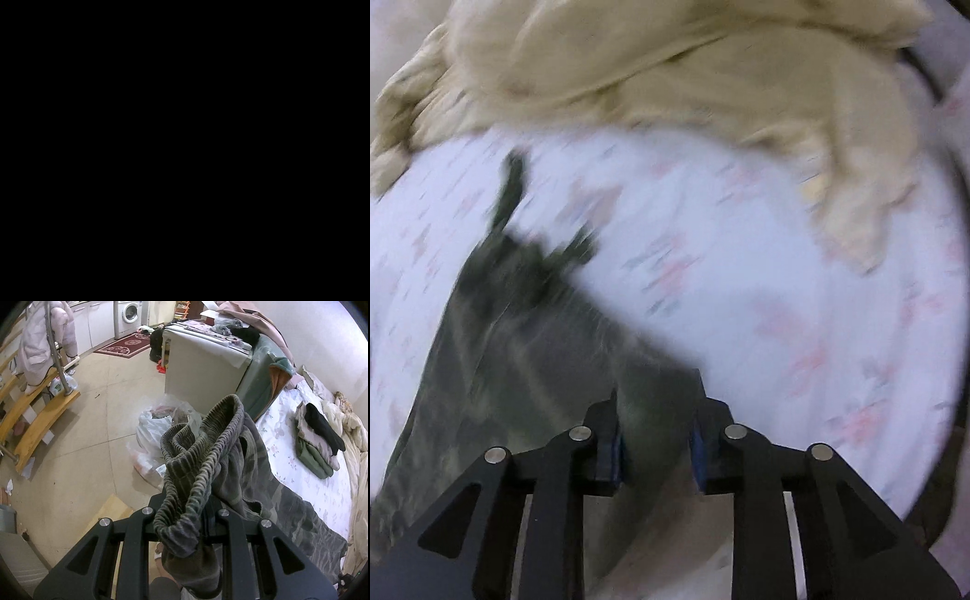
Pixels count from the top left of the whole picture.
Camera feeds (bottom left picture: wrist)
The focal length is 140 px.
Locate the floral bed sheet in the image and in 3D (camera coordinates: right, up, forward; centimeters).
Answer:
(298, 476), at (37.5, -9.1, 34.7)

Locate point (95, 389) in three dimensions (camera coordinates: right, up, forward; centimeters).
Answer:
(-79.5, 52.8, 99.3)

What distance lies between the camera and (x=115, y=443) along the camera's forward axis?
789mm

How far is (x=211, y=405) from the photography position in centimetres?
69.1

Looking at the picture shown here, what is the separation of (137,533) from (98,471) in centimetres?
79.9

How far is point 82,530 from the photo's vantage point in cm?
52.5

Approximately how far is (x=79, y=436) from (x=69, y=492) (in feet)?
1.276

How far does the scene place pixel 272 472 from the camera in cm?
32.8

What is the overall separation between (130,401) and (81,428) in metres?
0.425

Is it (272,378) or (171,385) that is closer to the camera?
(272,378)

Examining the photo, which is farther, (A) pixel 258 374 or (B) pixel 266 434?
(B) pixel 266 434

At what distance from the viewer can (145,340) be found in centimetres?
158.6

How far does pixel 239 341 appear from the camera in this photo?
434 mm

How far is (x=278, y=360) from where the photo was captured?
0.223 meters

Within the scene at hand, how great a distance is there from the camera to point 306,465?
37.5 centimetres

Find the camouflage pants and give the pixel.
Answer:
(232, 466)

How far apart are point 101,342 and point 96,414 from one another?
1.540 m

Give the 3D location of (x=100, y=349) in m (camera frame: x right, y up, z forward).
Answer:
(-1.212, 1.413, 1.385)

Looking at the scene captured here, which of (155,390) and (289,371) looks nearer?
(289,371)
